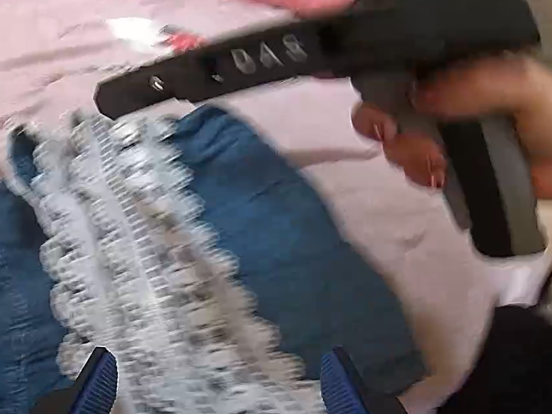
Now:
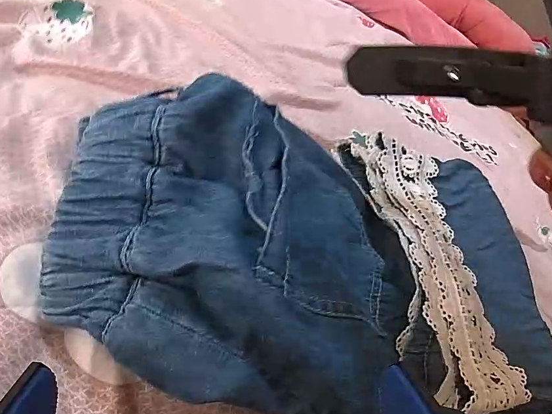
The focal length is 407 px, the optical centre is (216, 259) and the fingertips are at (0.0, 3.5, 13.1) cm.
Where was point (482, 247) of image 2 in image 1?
[254, 200]
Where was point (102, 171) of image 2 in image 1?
out of view
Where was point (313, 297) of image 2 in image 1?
out of view
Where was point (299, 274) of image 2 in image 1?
out of view
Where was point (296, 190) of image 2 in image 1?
out of view
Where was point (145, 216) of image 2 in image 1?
out of view
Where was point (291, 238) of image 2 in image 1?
out of view
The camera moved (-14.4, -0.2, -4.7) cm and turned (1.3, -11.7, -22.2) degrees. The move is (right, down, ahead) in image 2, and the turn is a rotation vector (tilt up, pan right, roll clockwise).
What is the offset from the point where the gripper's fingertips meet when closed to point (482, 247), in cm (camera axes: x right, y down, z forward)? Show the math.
Match in image 1: (254, 200)
Lens distortion: too large to triangulate
Depth by eye ≈ 26.6 cm
Right of the camera ≈ 20.6 cm
Down from the camera ≈ -0.9 cm
From the fingertips = (right, down, depth) − fingertips = (20.6, -0.9, 26.6) − (0.0, 3.5, 13.1) = (20.6, -4.4, 13.5) cm
Between the fingers? no
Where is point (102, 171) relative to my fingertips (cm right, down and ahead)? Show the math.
Match in image 1: out of view, so can't triangulate
Depth by eye ≈ 15.1 cm
Right of the camera ≈ -4.4 cm
Down from the camera ≈ -3.4 cm
From the fingertips = (right, down, depth) − fingertips = (-4.4, -3.4, 15.1) − (0.0, 3.5, 13.1) = (-4.4, -6.9, 2.0) cm
Between the fingers? no
